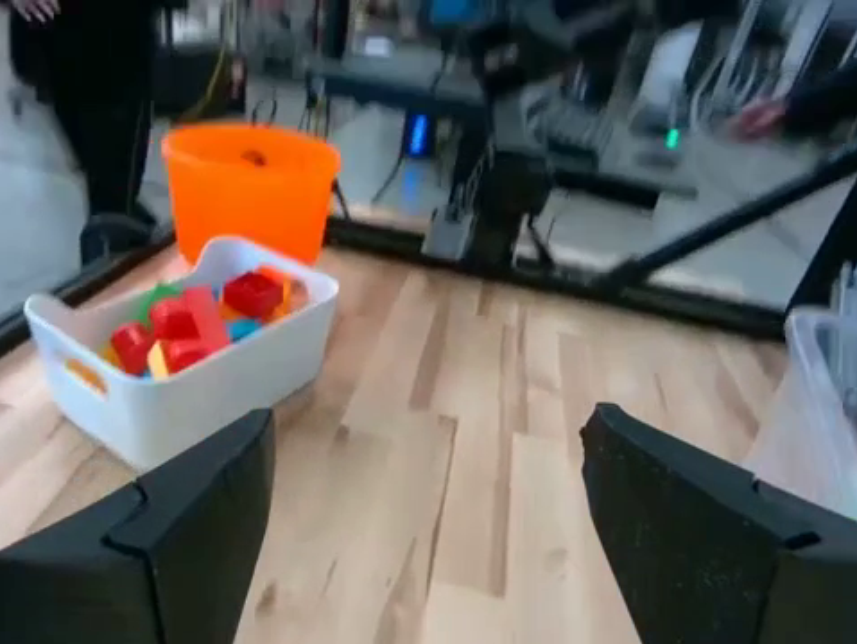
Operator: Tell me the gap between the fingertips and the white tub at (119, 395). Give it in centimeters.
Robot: 28 centimeters
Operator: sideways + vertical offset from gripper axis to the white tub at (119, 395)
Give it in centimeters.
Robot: left: 16 centimeters, down: 10 centimeters
